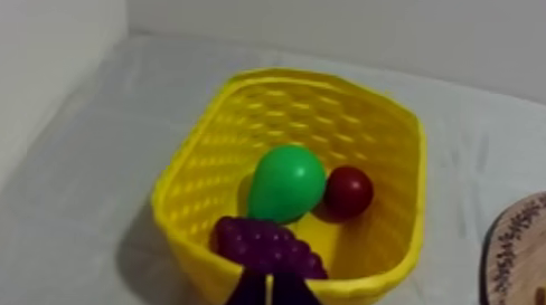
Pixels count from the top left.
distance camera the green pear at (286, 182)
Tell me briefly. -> Looks like 39.8 cm.
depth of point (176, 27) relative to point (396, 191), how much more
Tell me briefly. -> Estimated 30.3 cm.
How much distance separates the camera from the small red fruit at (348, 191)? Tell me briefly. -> About 40.8 cm from the camera.
